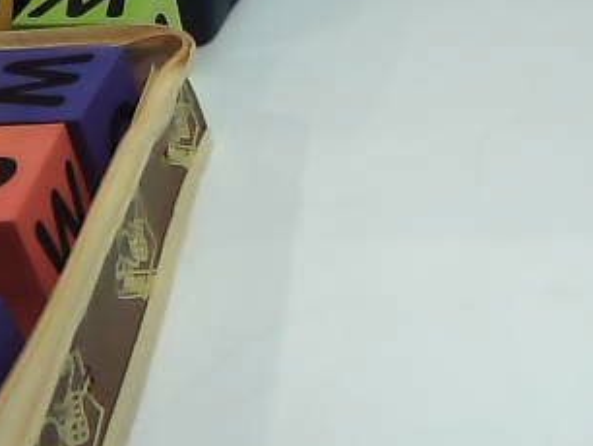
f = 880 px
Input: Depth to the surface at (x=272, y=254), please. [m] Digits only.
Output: 0.319
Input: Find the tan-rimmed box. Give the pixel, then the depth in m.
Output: (x=68, y=394), 0.235 metres
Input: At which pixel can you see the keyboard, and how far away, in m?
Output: not in frame
